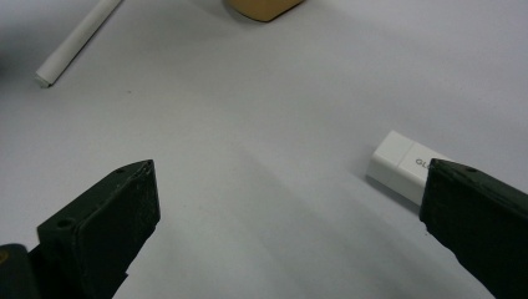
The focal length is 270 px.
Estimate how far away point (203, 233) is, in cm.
13.5
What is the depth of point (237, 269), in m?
0.12
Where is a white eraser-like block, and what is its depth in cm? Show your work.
Pixel: (405, 165)
Endpoints: (392, 190), (419, 143)
Size in pixels = sqrt((419 - 392)^2 + (190 - 143)^2) = 54 px
Real size ≈ 2.4 cm
Distance = focal length * real size / size in pixels = 270 * 2.4 / 54 = 12.0 cm
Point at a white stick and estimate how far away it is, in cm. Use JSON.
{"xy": [77, 40], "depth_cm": 22.6}
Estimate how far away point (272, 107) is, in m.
0.17
